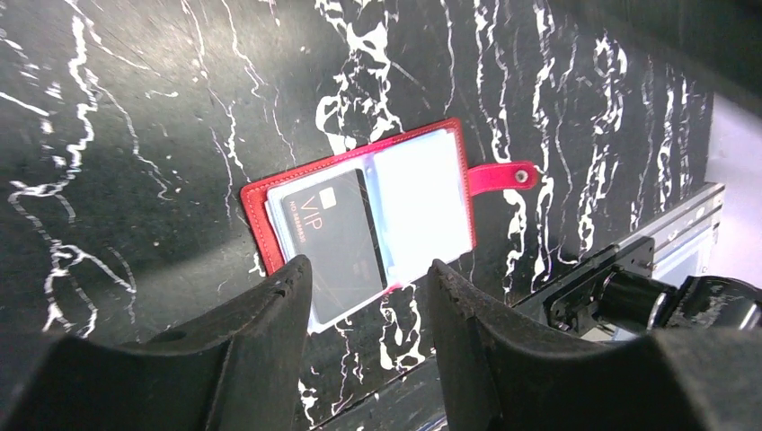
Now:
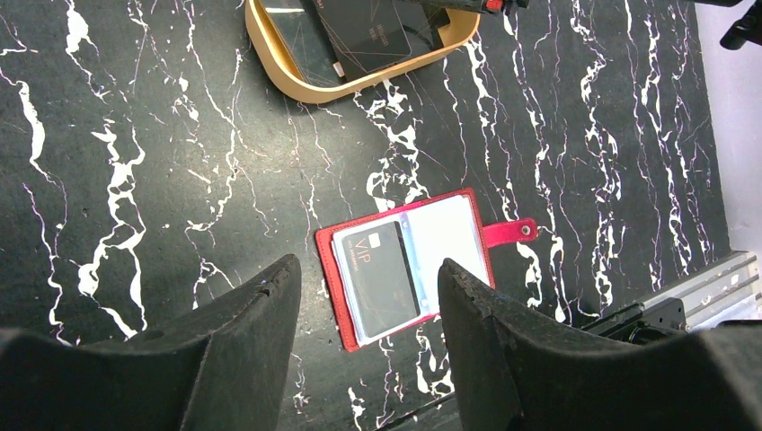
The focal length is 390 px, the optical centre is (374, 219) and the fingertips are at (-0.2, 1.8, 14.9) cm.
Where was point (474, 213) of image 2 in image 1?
[458, 152]
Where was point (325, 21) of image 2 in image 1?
out of view
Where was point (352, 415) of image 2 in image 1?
[302, 407]
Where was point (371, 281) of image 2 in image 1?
[324, 253]
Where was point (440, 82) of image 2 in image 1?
out of view
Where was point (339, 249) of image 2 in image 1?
[277, 212]
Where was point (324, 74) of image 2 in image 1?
out of view
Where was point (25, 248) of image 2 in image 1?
out of view
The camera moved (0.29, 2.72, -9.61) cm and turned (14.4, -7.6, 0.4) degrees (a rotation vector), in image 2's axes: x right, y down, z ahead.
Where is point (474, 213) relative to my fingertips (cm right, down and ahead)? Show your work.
Match in image 1: (458, 152)
Lens distortion: small
With the camera's turn undone = (458, 152) rotated by (-14.4, 7.6, -0.4) degrees = (513, 249)
Disparity in x = 513 - 474 = 39 px
Pixels from centre = 513 - 374 = 139 px
Depth = (focal length * move right - pixels from centre * move ahead) / disparity = (390 * 0.29 - 139 * (-9.61)) / 39 = (113.1 - (-1335.79)) / 39 = 1448.89 / 39 = 37.2 cm
Right of the camera = (x - centre x) * depth / focal length = (474 - 374) * 37.2 / 390 = 9.5 cm
Down from the camera = (y - centre y) * depth / focal length = (213 - 219) * 37.2 / 390 = -0.6 cm
From the fingertips = (right, down, depth) - fingertips = (9.5, -0.6, 37.2) - (-0.2, 1.8, 14.9) = (9.7, -2.4, 22.3) cm
Between the fingers? no
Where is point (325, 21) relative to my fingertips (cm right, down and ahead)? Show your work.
Match in image 1: out of view, so can't triangulate
Depth by eye ≈ 28.8 cm
Right of the camera = (x - centre x) * depth / focal length = (325 - 374) * 28.8 / 390 = -3.6 cm
Down from the camera = (y - centre y) * depth / focal length = (21 - 219) * 28.8 / 390 = -14.6 cm
From the fingertips = (right, down, depth) - fingertips = (-3.6, -14.6, 28.8) - (-0.2, 1.8, 14.9) = (-3.4, -16.4, 13.9) cm
Between the fingers? no
